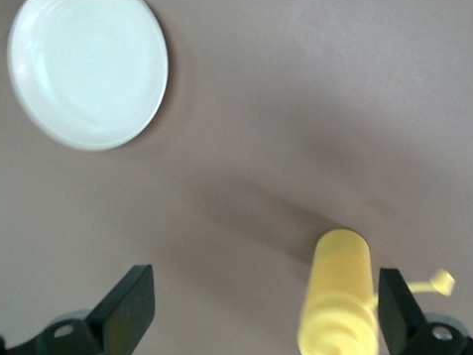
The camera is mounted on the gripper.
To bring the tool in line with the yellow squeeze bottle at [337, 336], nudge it right.
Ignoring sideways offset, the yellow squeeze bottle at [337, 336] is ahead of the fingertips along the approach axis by 113 millimeters.
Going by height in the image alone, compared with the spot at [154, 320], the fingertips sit higher.
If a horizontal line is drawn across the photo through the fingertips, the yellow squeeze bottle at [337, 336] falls below it.
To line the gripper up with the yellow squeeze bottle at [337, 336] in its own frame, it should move 44 millimeters to the right and 104 millimeters down.
